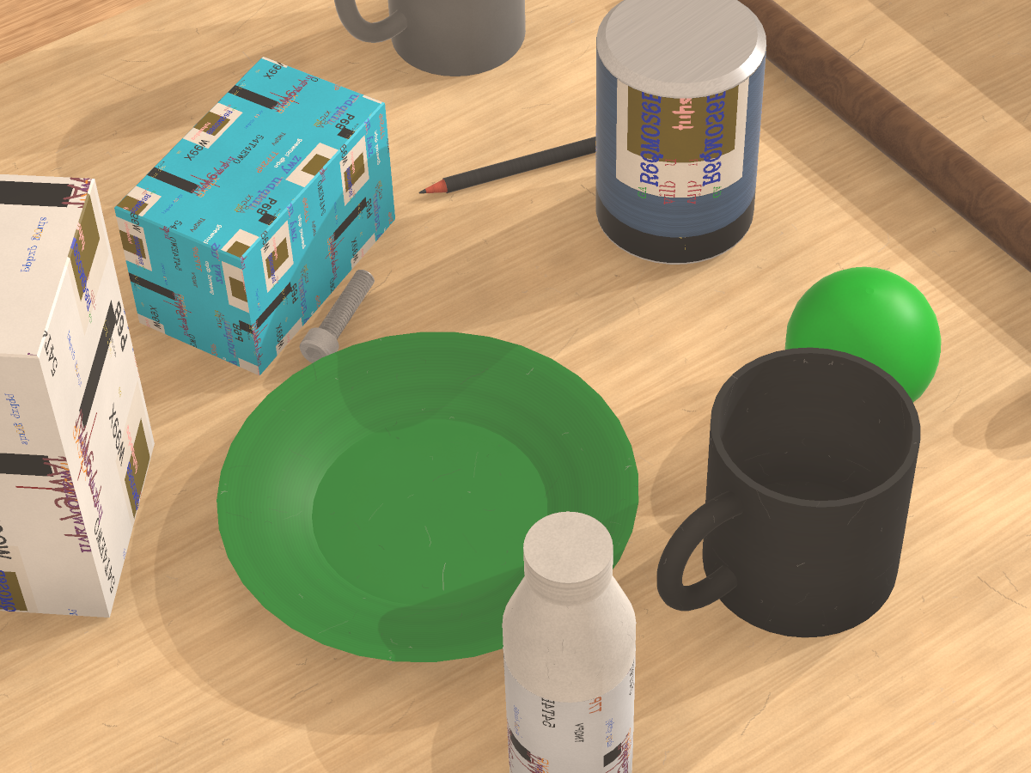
1. Let me know the depth of the ball at pixel (x=871, y=324).
93.4 cm
2. In this image, which is closer: the bottle at pixel (x=569, y=654) or the pen at pixel (x=514, y=167)?
the bottle
3. I wonder if point (x=256, y=7) is further away from the camera than point (x=619, y=686). True or false?
true
4. The can at pixel (x=678, y=126) is how far from the bottle at pixel (x=569, y=654)?
29.3 cm
5. Looking at this photo, what's the depth of the can at pixel (x=678, y=126)?
97.7 cm
